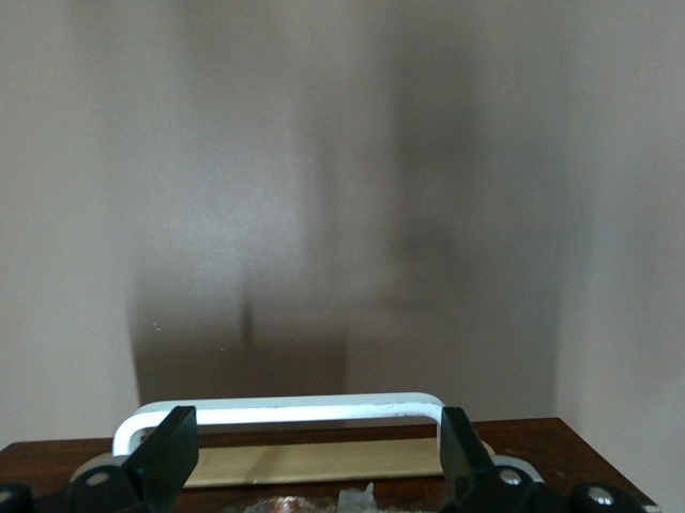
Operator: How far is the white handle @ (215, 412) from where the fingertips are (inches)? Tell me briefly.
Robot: About 2.4 inches from the white handle @ (215, 412).
